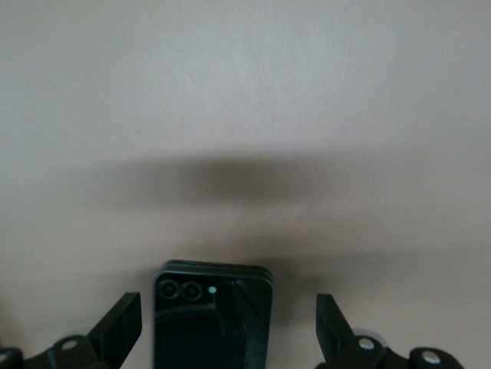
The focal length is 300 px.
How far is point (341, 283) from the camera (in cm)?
18.6
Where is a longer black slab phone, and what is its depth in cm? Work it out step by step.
Position in the image: (212, 307)
Endpoints: (154, 314), (269, 314)
Apparent size = 269 - 154 = 115 px
True size ~ 6.5 cm
Depth = focal length * true size / apparent size = 300 * 6.5 / 115 = 17.0 cm
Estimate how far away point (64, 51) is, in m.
0.158
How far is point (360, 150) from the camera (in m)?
0.169
